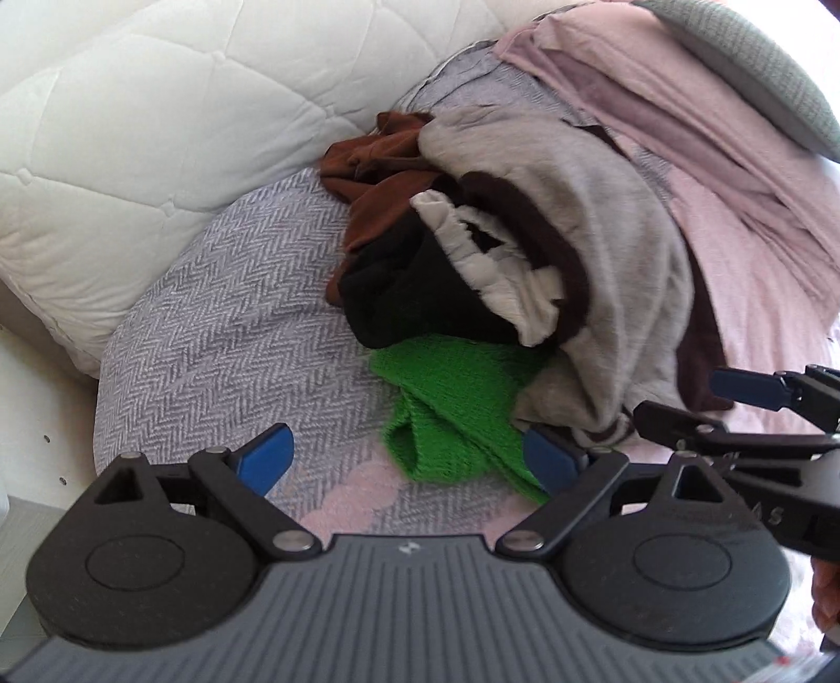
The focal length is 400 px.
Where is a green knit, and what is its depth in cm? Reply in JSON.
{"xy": [452, 415], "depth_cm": 24.6}
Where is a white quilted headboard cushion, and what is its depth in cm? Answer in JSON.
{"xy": [157, 105], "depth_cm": 24.1}
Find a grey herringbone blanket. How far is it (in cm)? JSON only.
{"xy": [221, 326], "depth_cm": 30.8}
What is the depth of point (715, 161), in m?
0.416
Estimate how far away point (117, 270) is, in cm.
30.1
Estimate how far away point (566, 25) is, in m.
0.427
